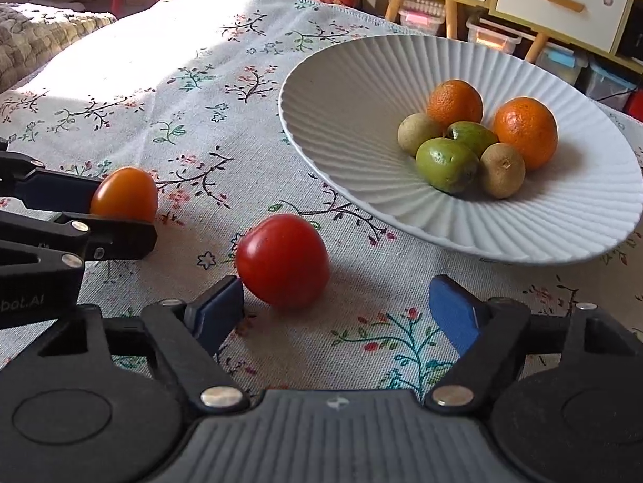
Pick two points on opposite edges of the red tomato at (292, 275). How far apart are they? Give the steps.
True size ≈ 3.7 cm
Opposite edges: (256, 226), (313, 302)
Size in the image = √((313 − 256)² + (302 − 226)²) = 95 px
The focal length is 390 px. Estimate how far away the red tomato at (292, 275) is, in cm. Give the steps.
Depth = focal length × true size ÷ size in the image = 390 × 3.7 ÷ 95 = 15.2 cm
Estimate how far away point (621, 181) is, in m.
0.175
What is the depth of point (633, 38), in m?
0.826
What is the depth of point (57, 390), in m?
0.047
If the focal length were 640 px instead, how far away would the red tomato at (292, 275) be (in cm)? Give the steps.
Depth = focal length × true size ÷ size in the image = 640 × 3.7 ÷ 95 = 24.9 cm
